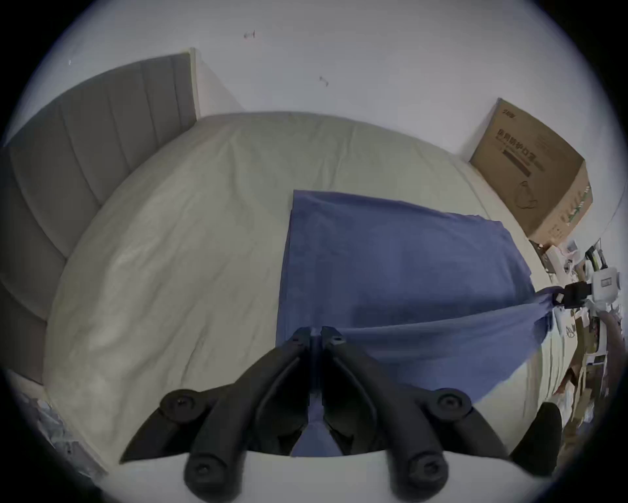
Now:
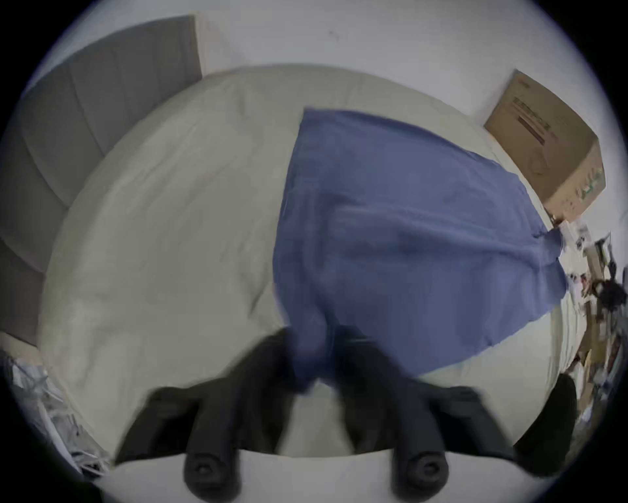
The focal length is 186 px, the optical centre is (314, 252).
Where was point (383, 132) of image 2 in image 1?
[368, 216]
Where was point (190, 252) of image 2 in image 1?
[206, 358]
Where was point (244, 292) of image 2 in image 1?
hidden
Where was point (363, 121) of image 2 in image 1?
[349, 204]
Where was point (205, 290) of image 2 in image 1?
hidden
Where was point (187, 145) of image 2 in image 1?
[184, 233]
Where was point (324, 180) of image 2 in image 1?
[310, 292]
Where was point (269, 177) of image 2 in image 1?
[263, 290]
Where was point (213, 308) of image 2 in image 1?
hidden
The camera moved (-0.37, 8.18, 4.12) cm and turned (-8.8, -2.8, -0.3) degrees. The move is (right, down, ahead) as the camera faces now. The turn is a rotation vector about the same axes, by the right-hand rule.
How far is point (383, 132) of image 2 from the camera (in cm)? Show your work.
Same point in image 1: (368, 216)
Lens distortion: too large to triangulate
Estimated depth ≈ 23.4 cm
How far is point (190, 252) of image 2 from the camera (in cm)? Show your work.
Same point in image 1: (206, 358)
Lens distortion: too large to triangulate
Estimated depth ≈ 12.6 cm
